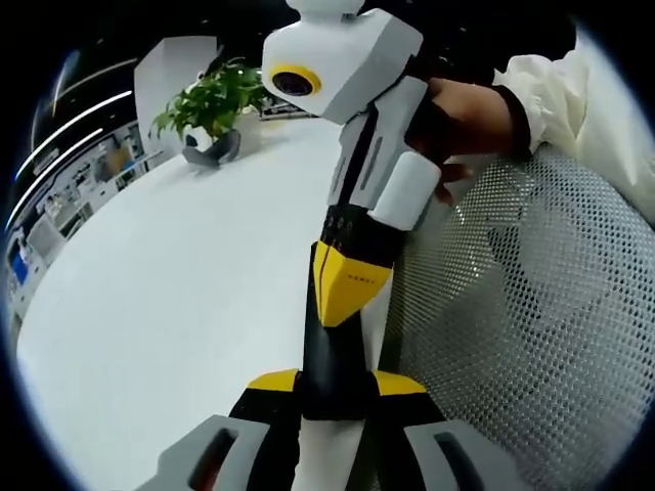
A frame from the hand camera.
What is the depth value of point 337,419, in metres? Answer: Depth: 0.097 metres.
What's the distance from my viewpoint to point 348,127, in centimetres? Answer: Close to 12.1 centimetres.
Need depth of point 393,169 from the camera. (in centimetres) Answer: Looks like 7.5 centimetres.
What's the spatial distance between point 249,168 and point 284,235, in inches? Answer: It's about 11.6 inches.
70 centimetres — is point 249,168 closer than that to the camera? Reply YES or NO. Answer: YES.
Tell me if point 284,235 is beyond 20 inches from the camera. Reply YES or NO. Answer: NO.
